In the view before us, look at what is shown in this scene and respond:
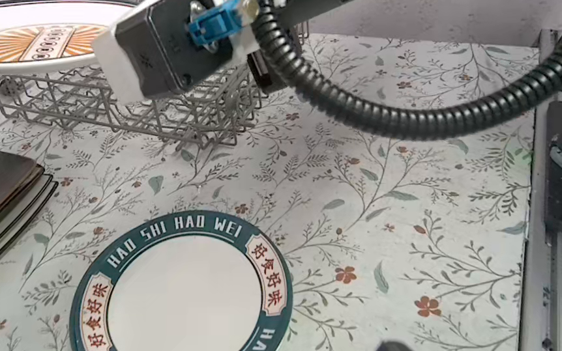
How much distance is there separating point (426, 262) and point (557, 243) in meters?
0.11

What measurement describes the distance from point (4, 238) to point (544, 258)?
51.0 cm

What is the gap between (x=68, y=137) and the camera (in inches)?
24.11

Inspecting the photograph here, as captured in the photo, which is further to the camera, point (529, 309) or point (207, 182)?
point (207, 182)

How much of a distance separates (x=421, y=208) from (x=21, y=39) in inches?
15.64

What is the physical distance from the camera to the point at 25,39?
0.27m

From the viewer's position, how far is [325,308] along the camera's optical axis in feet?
1.32

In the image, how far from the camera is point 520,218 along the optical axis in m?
0.47

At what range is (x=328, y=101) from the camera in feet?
0.53

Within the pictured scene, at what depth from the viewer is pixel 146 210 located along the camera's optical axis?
1.613ft

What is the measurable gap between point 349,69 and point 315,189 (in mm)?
270

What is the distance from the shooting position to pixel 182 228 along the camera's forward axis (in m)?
0.44

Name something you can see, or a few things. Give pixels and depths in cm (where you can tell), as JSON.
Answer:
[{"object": "green-rimmed plates", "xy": [183, 312], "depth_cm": 38.1}, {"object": "sunburst plate", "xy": [2, 42], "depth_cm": 26.1}, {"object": "dish rack", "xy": [124, 109]}]

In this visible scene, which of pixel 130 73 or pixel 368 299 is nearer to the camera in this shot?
pixel 130 73

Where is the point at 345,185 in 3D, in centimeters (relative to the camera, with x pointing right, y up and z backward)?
(6.2, -0.7, -51.5)

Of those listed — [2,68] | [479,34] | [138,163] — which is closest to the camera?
[2,68]

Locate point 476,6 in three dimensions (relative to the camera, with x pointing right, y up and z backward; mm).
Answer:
(298, 256, -767)

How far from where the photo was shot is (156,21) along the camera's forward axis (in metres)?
0.14
